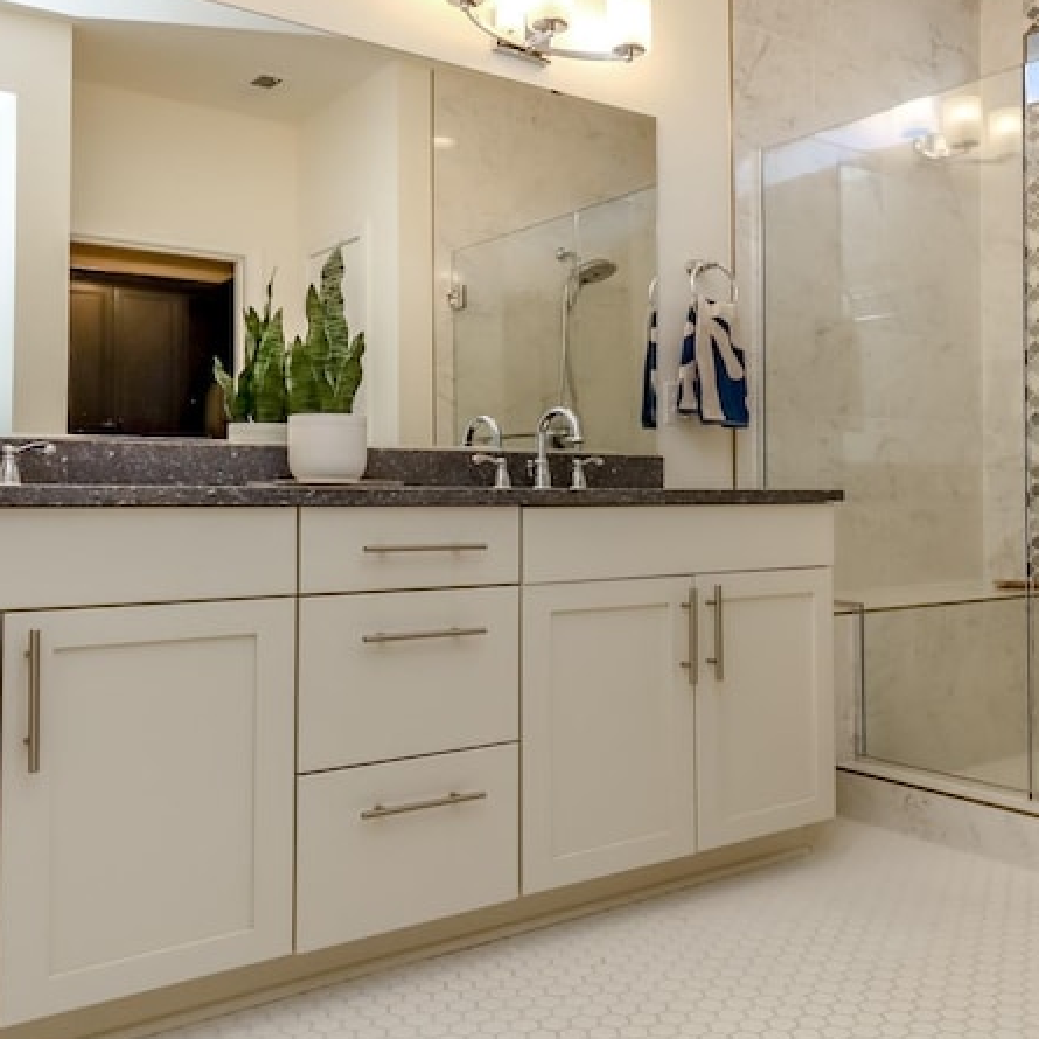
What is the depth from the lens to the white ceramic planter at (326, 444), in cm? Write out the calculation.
Edge pixels: (286, 447), (367, 447)
Actual size across the view ~ 15.3 cm
Apparent size = 367 - 286 = 81 px
Focal length ~ 1180 px
Depth = focal length * actual size / apparent size = 1180 * 15.3 / 81 = 222.9 cm
